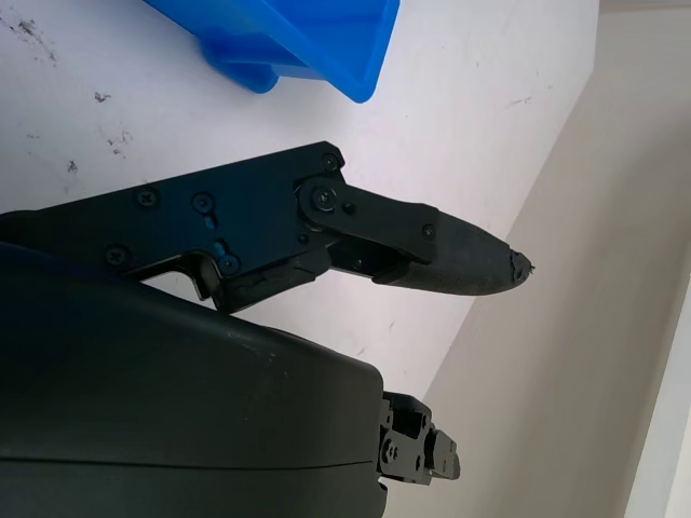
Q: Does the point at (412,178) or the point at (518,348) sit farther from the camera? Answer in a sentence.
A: As for the point at (412,178) and the point at (518,348), the farther away is the point at (518,348).
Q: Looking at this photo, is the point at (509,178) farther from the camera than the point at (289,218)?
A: Yep.
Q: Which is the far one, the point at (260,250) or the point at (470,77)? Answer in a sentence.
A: Between the point at (260,250) and the point at (470,77), the one lying at greater depth is the point at (470,77).
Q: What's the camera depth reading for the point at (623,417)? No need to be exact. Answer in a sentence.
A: The camera sees the point at (623,417) at a depth of 501 mm.
